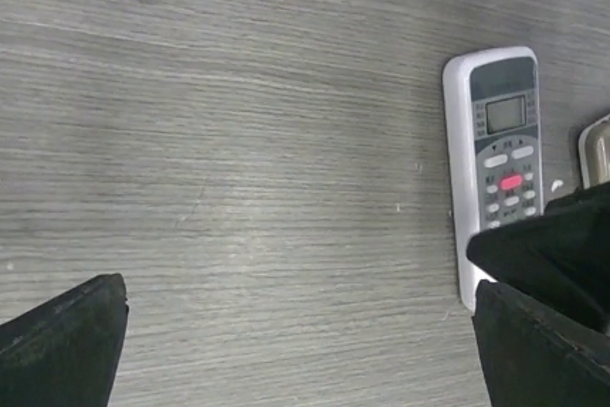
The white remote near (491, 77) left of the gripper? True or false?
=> false
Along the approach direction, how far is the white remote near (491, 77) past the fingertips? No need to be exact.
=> 16 cm
